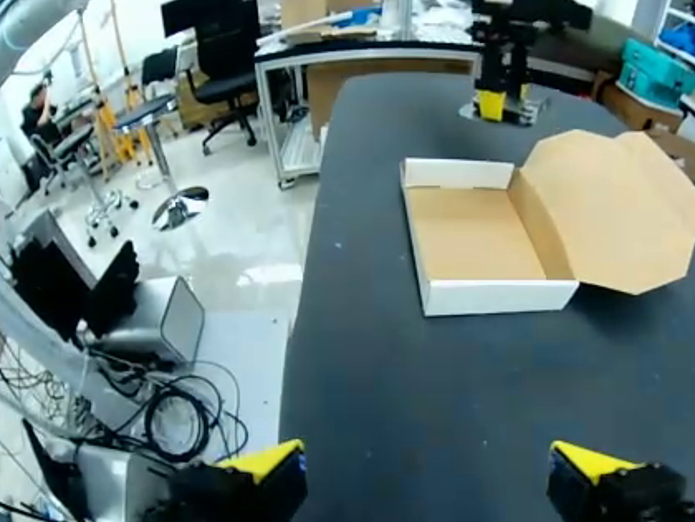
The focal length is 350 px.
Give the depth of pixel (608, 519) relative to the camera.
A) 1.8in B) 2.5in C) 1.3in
A) 1.8in
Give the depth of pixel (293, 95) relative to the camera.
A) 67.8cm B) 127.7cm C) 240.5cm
C) 240.5cm
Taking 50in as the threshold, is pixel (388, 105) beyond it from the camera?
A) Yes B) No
B) No
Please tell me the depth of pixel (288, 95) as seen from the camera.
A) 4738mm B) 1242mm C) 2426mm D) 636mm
C) 2426mm
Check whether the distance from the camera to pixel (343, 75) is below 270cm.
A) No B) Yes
B) Yes
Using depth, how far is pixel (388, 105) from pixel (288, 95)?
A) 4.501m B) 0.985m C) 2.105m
C) 2.105m
